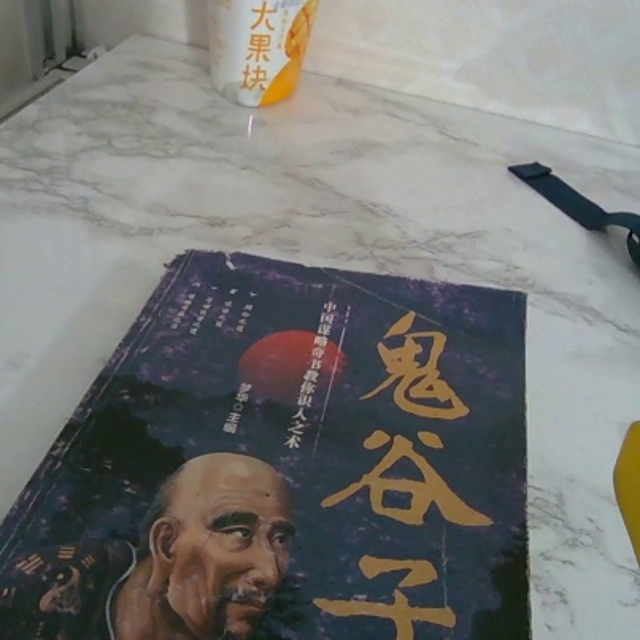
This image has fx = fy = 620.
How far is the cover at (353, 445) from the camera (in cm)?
20.0
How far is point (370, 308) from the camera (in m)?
0.247
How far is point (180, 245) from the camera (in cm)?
30.1
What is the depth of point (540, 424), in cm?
24.2
